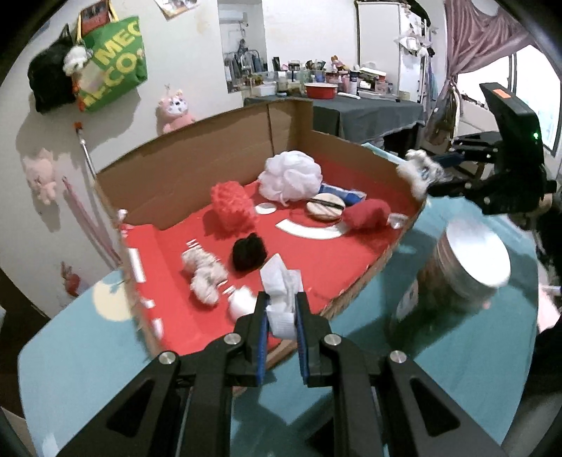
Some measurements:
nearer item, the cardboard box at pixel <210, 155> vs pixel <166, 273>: pixel <166, 273>
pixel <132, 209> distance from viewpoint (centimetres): 24.4
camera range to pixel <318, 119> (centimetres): 75.8
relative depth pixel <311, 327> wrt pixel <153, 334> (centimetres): -4.6
